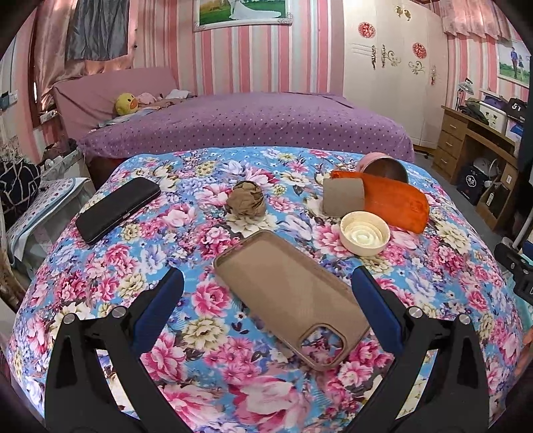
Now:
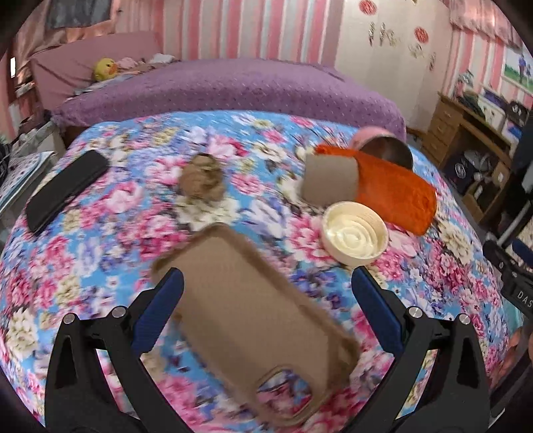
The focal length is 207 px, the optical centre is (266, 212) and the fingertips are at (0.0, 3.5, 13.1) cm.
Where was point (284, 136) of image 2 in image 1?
[306, 166]
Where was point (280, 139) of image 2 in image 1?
[302, 169]
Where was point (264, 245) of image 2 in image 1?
[298, 245]
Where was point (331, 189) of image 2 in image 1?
[344, 203]
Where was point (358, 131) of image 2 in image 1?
[364, 156]
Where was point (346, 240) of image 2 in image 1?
[359, 239]
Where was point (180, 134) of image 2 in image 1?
[219, 166]
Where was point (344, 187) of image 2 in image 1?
[355, 201]
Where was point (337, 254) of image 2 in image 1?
[353, 248]
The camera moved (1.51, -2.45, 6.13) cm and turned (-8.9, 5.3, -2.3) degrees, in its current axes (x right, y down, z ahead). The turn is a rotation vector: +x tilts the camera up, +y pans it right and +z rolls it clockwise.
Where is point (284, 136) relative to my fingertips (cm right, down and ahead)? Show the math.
Match in image 1: (306, 166)
Lens distortion: small
Without the rotation = (306, 166) rotated by (8.9, -5.3, 2.3) degrees = (290, 133)
Disparity in x = 290 - 284 = 6 px, too small to triangulate
Estimated depth ≈ 27.7 cm
Right of the camera ≈ 2.6 cm
Down from the camera ≈ -10.6 cm
From the fingertips = (right, down, depth) - fingertips = (2.6, -10.6, 27.7) - (0.0, 3.5, 13.1) = (2.6, -14.1, 14.6) cm
Would the fingertips close on that exact spot? no
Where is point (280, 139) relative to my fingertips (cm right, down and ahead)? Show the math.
Match in image 1: (302, 169)
Lens distortion: small
Without the rotation = (302, 169) rotated by (8.9, -5.3, 2.3) degrees = (286, 136)
Disparity in x = 286 - 280 = 6 px, too small to triangulate
Estimated depth ≈ 27.2 cm
Right of the camera ≈ 1.9 cm
Down from the camera ≈ -10.0 cm
From the fingertips = (right, down, depth) - fingertips = (1.9, -10.0, 27.2) - (0.0, 3.5, 13.1) = (1.9, -13.5, 14.1) cm
Would the fingertips close on that exact spot? no
